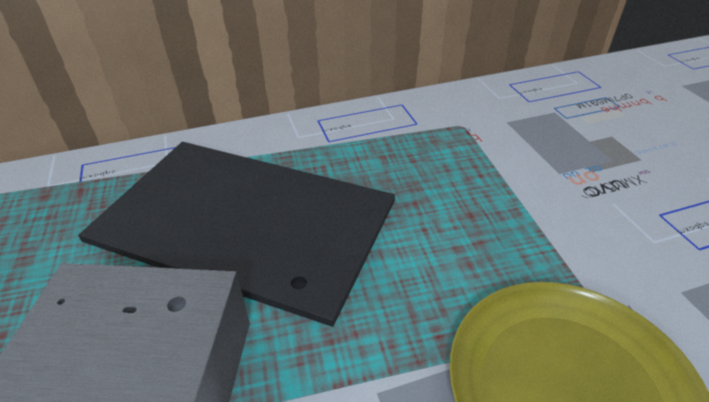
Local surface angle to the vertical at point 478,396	66°
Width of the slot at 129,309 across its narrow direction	0.4 centimeters
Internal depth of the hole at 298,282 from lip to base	0.5 centimeters
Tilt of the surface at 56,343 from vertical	90°
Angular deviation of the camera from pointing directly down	48°
